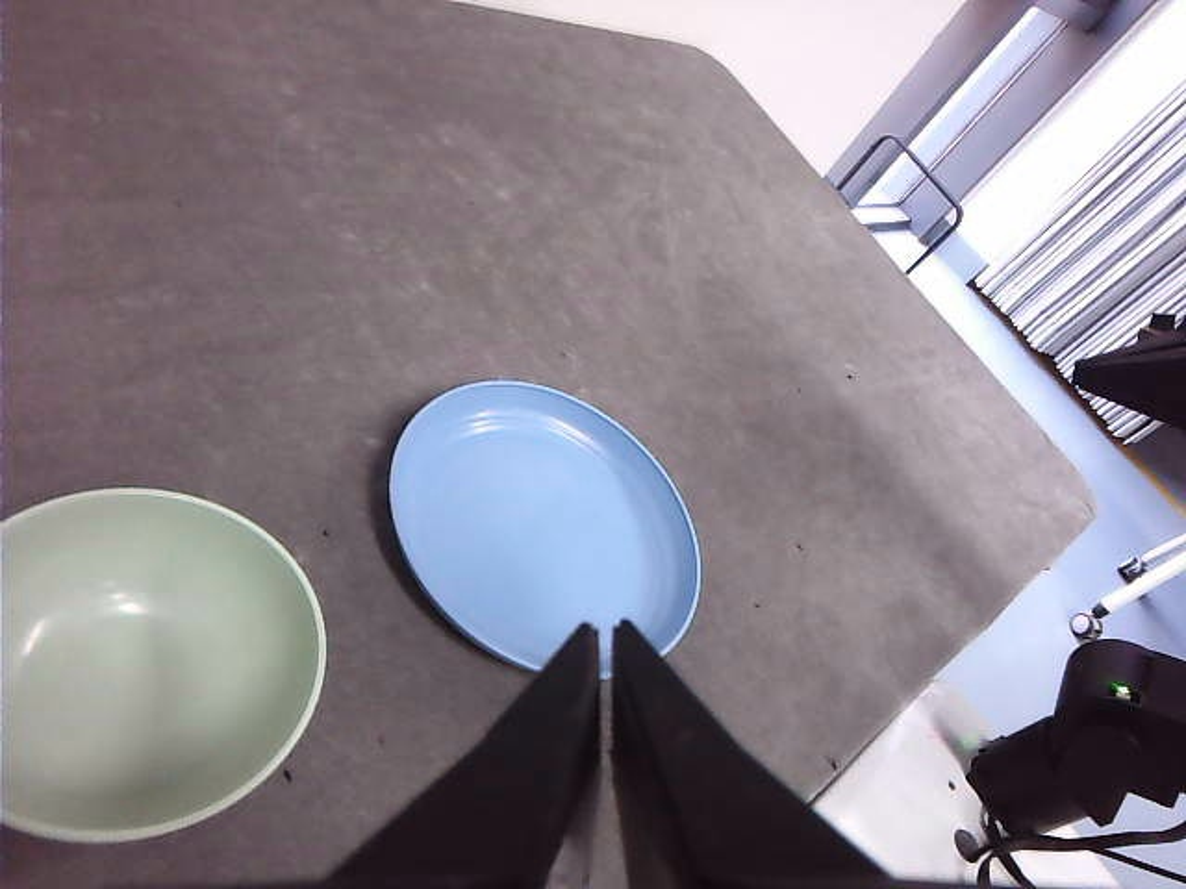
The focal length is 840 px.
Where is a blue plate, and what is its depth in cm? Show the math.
Location: (542, 523)
Opposite edges: (423, 410), (666, 652)
Apparent size = sqrt((666 - 423)^2 + (652 - 410)^2) = 343 px
True size: about 19.7 cm
Depth = focal length * true size / apparent size = 840 * 19.7 / 343 = 48.2 cm
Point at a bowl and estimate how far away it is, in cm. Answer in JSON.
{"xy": [167, 630], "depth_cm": 37.5}
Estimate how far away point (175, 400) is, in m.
0.440
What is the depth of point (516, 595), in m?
0.463
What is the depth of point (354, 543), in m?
0.442
